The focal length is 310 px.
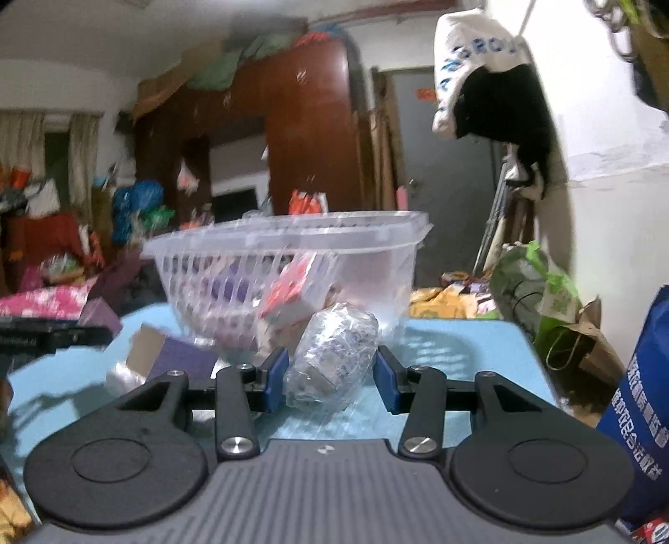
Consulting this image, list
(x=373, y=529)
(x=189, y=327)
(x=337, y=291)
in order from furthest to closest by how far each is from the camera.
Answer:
(x=189, y=327), (x=337, y=291), (x=373, y=529)

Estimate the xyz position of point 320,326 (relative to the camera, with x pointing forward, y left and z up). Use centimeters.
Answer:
(13.9, 0.5, -2.1)

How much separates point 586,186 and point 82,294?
7.707 ft

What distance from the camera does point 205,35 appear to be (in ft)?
8.284

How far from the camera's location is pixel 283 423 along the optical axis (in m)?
0.209

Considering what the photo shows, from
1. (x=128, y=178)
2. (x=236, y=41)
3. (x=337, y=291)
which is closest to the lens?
(x=337, y=291)

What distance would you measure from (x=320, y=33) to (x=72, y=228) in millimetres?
3119

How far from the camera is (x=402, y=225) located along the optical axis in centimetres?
21.1

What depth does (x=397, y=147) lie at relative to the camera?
8.279 ft

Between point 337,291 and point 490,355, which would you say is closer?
point 337,291

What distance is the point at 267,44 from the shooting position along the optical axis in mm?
2226

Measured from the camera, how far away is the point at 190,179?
304.8 cm

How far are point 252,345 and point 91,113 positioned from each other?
4.335 meters

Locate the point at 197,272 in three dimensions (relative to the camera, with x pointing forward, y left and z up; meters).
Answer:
(0.281, 0.128, 0.008)

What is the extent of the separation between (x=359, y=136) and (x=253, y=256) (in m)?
2.383

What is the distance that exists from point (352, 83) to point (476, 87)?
1673mm

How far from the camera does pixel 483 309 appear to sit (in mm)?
896

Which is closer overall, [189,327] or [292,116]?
[189,327]

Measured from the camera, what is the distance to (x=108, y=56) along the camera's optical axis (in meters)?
2.318

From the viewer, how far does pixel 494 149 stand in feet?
7.292

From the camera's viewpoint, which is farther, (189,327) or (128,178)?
(128,178)

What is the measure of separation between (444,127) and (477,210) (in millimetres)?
1602

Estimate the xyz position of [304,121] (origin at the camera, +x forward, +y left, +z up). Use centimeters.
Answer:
(235.1, 22.0, 130.9)
